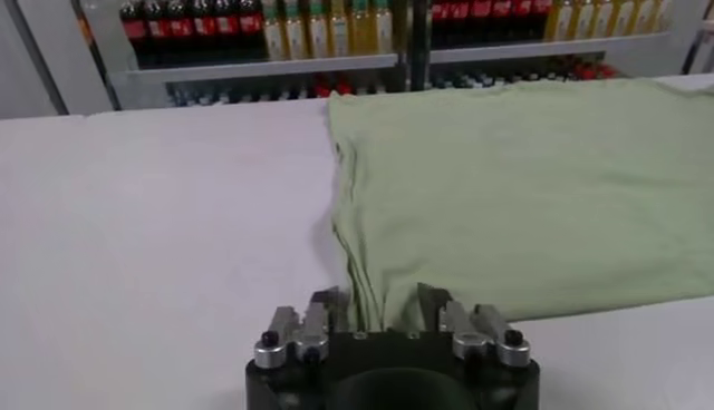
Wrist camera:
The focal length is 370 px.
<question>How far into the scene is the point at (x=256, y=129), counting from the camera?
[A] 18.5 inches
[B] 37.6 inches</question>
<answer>A</answer>
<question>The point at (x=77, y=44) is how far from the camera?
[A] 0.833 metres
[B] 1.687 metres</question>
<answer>B</answer>
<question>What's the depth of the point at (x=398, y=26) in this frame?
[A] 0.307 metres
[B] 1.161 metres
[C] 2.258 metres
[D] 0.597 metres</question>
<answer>B</answer>
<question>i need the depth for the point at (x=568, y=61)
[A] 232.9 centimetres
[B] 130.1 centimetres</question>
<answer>B</answer>
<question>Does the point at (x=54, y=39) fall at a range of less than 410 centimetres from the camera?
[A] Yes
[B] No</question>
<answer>A</answer>
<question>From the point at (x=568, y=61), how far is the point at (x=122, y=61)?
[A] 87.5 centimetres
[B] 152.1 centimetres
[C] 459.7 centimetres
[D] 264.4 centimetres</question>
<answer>B</answer>
